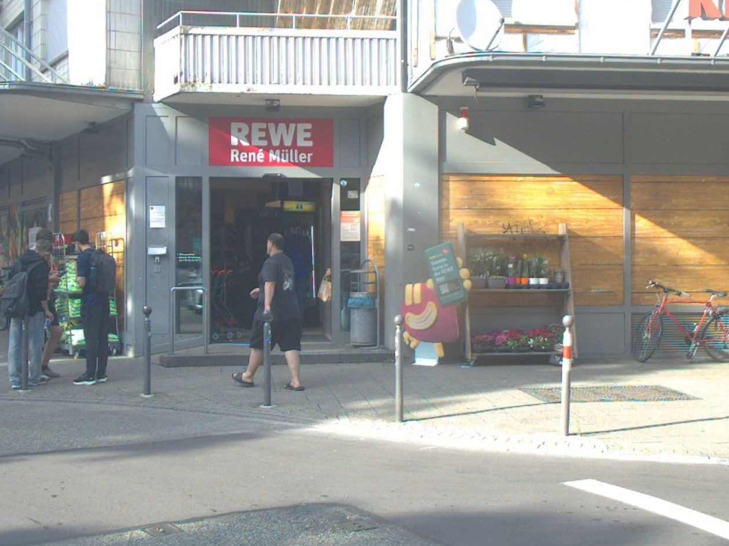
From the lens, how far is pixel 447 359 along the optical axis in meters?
12.8

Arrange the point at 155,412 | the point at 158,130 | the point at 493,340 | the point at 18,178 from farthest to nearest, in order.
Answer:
1. the point at 18,178
2. the point at 158,130
3. the point at 493,340
4. the point at 155,412

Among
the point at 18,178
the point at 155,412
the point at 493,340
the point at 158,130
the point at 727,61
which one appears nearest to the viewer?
the point at 155,412

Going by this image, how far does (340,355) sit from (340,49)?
157 inches

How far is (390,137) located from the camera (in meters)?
12.9

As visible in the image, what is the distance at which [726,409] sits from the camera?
9.10 metres

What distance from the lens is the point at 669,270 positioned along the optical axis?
43.2ft

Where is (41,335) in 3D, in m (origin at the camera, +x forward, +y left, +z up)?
(10.94, 3.79, -0.70)

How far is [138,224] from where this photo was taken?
1325 cm

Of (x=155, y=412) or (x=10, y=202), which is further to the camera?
(x=10, y=202)

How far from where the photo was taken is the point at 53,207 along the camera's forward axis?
16.8m

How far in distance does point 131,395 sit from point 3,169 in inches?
486

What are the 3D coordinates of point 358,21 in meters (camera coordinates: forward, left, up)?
(12.98, 0.09, 3.33)

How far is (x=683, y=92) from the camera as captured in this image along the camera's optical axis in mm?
11569

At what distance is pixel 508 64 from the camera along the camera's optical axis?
10957mm

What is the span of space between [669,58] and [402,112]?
3.86 meters

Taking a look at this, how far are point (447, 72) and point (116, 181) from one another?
5.57 m

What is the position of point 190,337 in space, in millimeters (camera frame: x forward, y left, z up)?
(13382, 2478, -883)

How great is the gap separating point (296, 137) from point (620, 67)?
470 centimetres

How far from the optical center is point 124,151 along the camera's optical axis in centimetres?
1372

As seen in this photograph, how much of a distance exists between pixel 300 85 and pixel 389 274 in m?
2.75

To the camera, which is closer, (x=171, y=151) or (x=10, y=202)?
(x=171, y=151)
